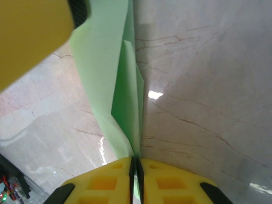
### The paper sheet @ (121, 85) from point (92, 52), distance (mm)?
19

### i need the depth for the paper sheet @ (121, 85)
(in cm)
7.3

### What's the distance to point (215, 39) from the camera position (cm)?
4.8

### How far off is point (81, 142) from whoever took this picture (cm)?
12.1

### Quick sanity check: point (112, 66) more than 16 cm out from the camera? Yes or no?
no

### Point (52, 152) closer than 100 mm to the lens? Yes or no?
no

